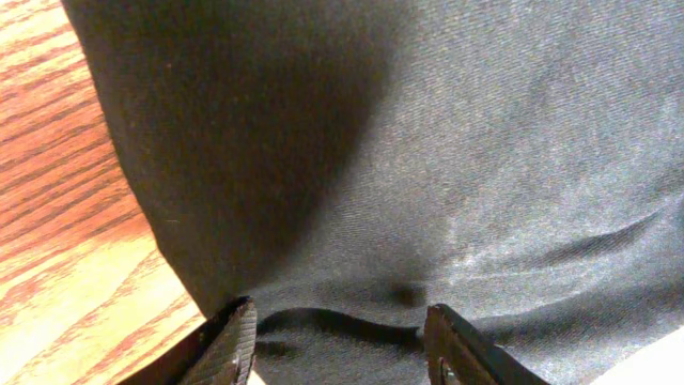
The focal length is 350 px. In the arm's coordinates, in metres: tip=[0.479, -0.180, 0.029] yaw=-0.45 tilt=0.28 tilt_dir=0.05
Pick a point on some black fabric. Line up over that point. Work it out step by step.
Black fabric: pixel (395, 155)
Where the gripper would land: (325, 277)
Error right in the picture ≈ 0.019 m
Error up in the picture ≈ 0.041 m
Picture right, in the arm's axes = (cos(yaw), sin(yaw)) = (cos(-0.45), sin(-0.45)) = (0.900, -0.435)
Picture up, in the arm's axes = (-sin(yaw), cos(yaw)) = (0.435, 0.900)
Move = error right * picture right + error up * picture up = 0.019 * (0.900, -0.435) + 0.041 * (0.435, 0.900) = (0.035, 0.029) m
Goal = tip + move = (0.479, -0.180) + (0.035, 0.029) = (0.514, -0.151) m
Distance to move = sqrt(0.035^2 + 0.029^2) = 0.045 m
Already lined up (within 0.02 m)? 0.045 >= 0.02, so no
